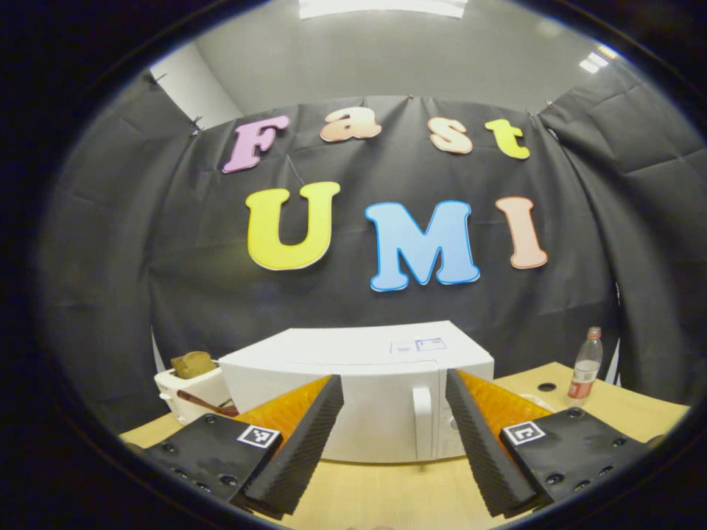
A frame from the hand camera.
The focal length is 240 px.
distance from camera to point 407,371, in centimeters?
27.3 cm or so.
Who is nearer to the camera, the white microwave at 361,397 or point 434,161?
Looks like the white microwave at 361,397.
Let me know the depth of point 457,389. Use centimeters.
It's roughly 11.1 cm from the lens.
